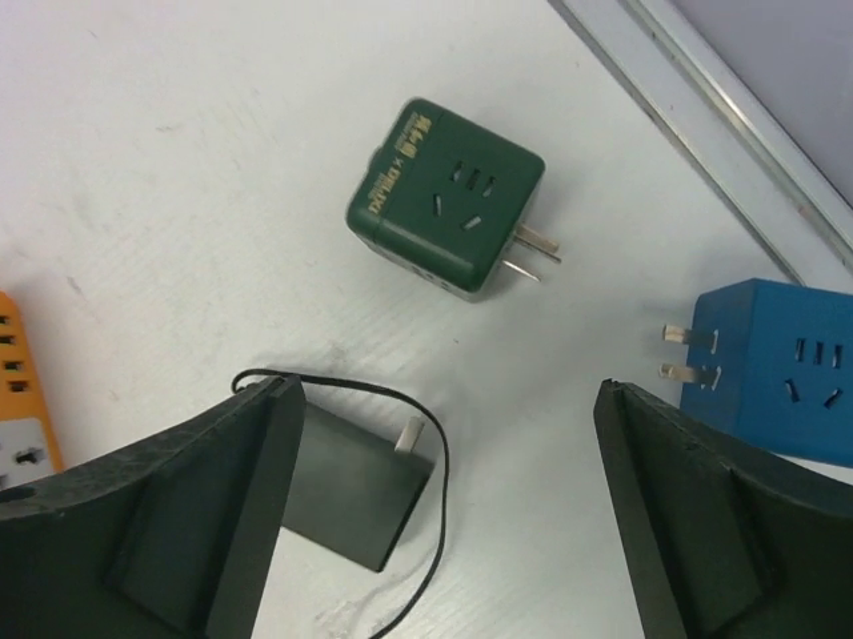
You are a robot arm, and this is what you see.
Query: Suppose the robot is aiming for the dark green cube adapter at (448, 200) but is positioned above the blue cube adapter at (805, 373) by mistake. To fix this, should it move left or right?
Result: Left.
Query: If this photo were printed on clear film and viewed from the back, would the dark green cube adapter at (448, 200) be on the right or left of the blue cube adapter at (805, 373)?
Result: Right.
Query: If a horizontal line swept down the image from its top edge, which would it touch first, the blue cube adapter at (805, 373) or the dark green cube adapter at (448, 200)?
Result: The dark green cube adapter.
